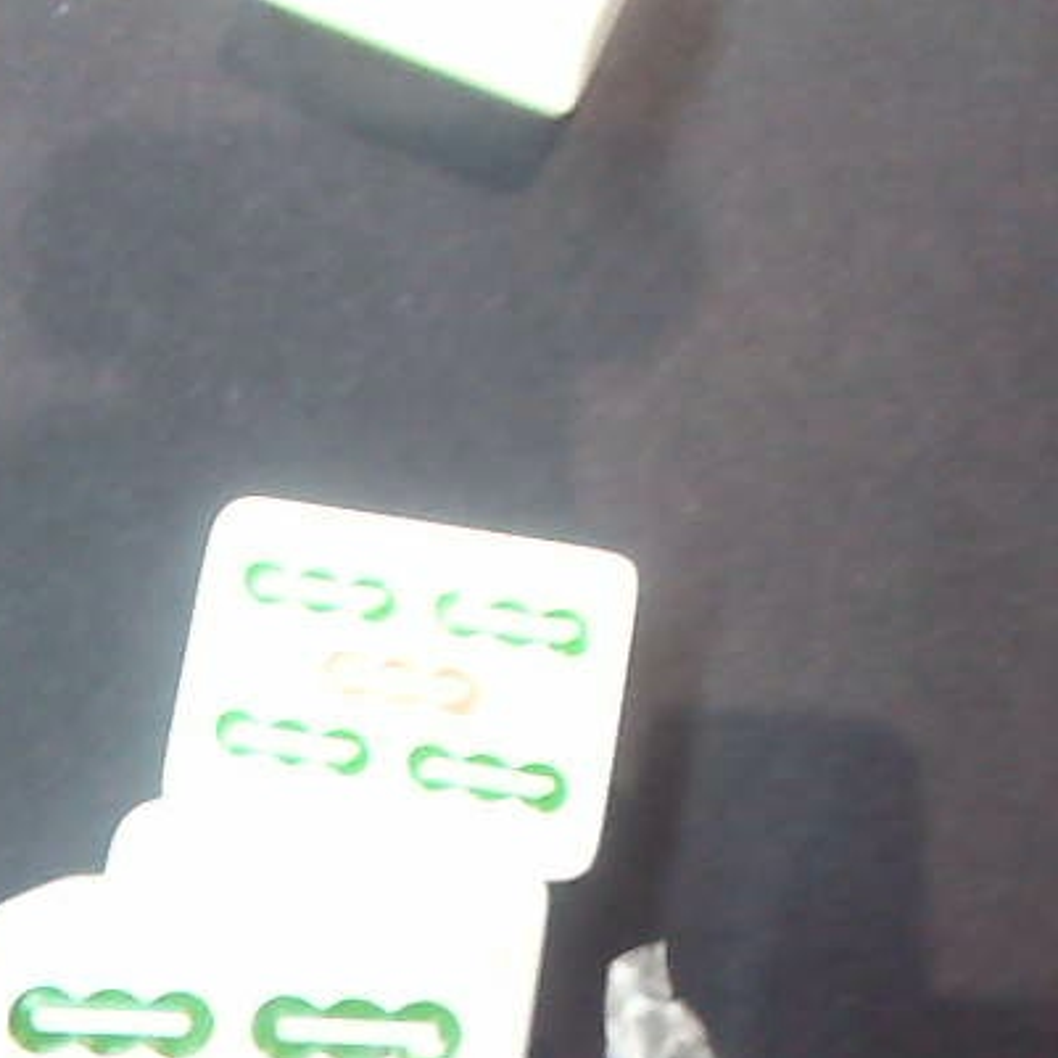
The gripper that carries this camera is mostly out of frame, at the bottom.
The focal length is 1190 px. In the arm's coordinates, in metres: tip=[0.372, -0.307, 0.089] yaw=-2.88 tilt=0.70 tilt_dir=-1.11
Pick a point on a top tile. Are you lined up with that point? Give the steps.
Top tile: pixel (257, 1032)
Going straight down, the gripper lands at: (293, 1027)
Offset right in the picture: about -0.003 m
Offset up in the picture: about -0.001 m
Picture right, in the arm's axes = (cos(yaw), sin(yaw)) = (cos(-2.88), sin(-2.88)) = (-0.966, -0.259)
Picture up, in the arm's axes = (-sin(yaw), cos(yaw)) = (0.259, -0.966)
Move = offset right * picture right + offset up * picture up = -0.003 * (-0.966, -0.259) + (-0.001) * (0.259, -0.966) = (0.003, 0.002) m
Goal = tip + move = (0.372, -0.307) + (0.003, 0.002) = (0.375, -0.305) m
Length of the move = sqrt(0.003^2 + 0.002^2) = 0.004 m
Lined up (within 0.02 m)? 0.004 < 0.02, so yes
